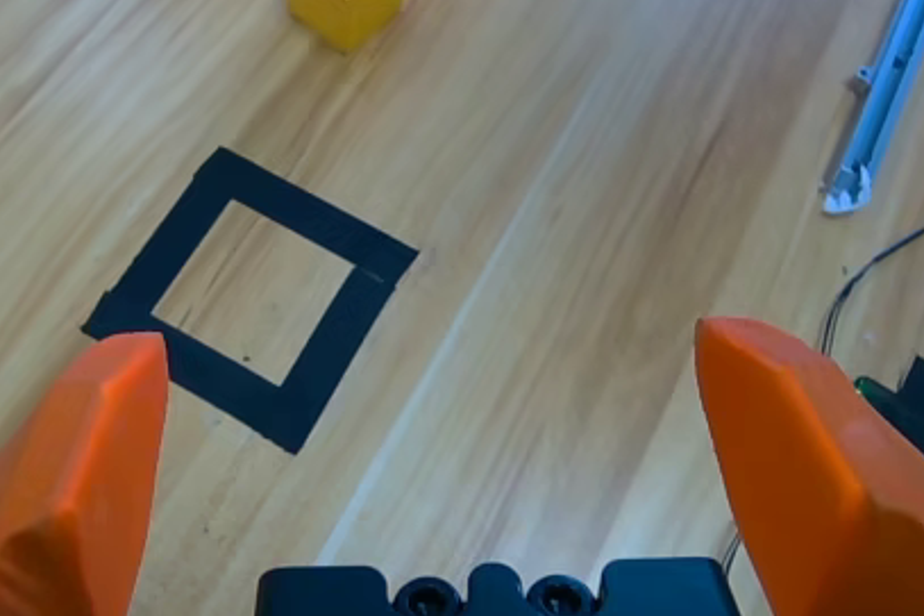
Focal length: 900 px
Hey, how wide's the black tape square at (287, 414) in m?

0.100 m.

